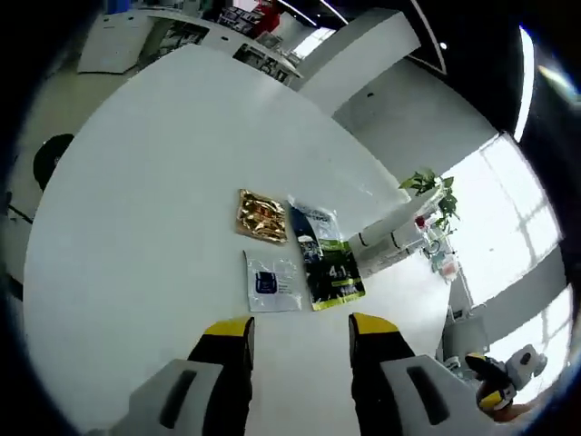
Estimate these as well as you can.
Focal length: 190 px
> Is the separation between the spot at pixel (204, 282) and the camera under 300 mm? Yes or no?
yes
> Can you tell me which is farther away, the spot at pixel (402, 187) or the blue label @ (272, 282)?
The farther one is the spot at pixel (402, 187).
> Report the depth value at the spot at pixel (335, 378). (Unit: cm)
It's 17.2 cm away.
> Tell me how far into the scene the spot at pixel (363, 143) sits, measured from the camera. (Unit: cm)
Depth: 266.4 cm.
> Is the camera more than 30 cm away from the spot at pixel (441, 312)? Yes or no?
yes
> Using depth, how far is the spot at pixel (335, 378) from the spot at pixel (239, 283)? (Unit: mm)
157 mm
